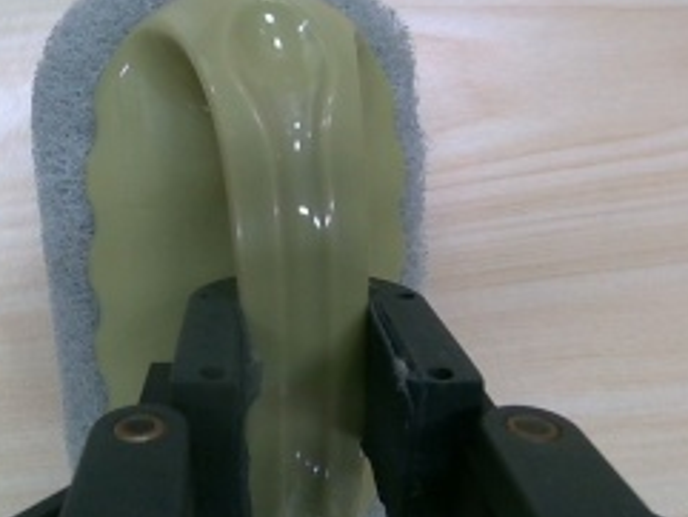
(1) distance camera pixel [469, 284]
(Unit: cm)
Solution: about 18.8 centimeters
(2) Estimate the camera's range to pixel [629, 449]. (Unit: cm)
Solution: about 20.8 centimeters
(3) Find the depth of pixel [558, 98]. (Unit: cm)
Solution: about 18.9 centimeters
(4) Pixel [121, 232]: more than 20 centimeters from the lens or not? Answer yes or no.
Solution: no
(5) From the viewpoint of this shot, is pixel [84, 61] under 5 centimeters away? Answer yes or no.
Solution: no
